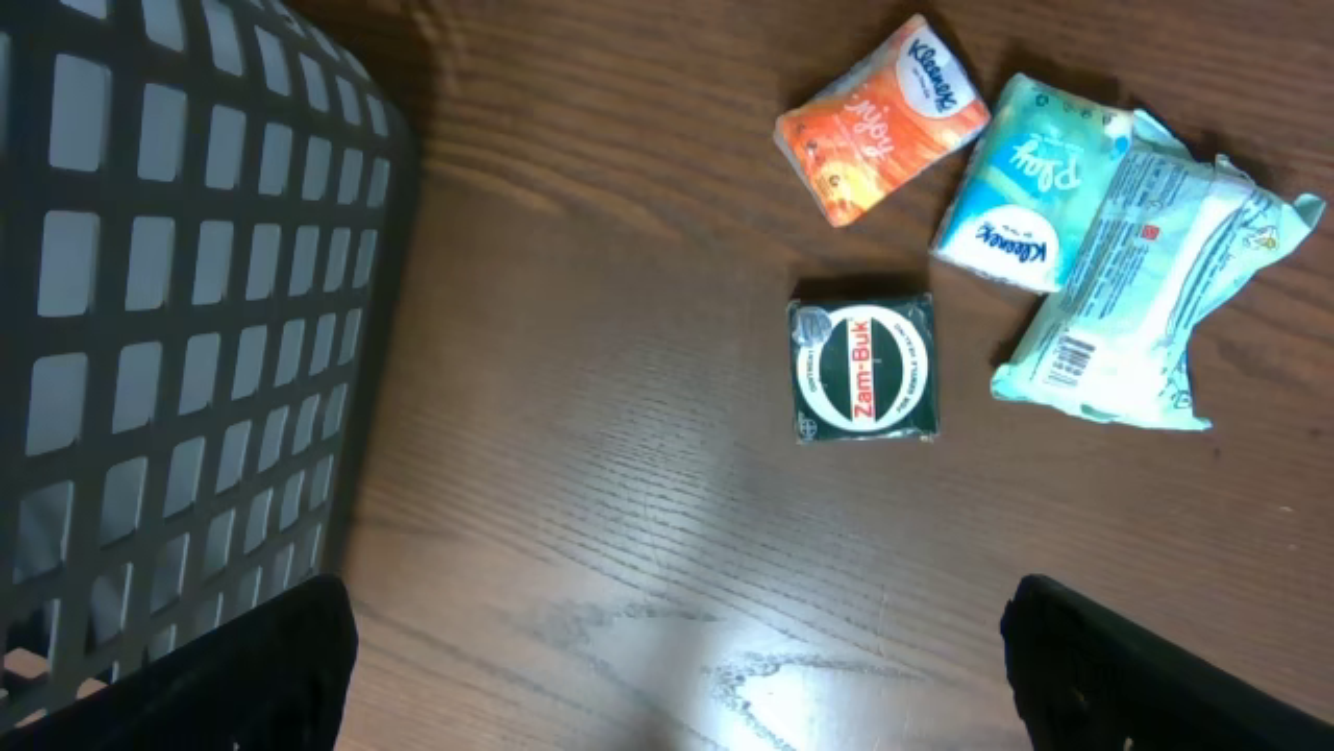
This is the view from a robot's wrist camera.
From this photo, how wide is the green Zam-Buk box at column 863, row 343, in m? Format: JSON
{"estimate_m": 0.060}

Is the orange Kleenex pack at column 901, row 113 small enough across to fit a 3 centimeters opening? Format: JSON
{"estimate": false}

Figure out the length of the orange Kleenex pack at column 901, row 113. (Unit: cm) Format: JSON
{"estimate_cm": 7.4}

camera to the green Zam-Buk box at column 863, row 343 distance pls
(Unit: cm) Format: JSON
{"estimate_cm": 29.3}

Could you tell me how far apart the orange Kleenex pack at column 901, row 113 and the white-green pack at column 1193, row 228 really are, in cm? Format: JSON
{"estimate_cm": 11.7}

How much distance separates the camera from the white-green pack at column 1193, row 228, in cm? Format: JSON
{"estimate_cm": 25.3}

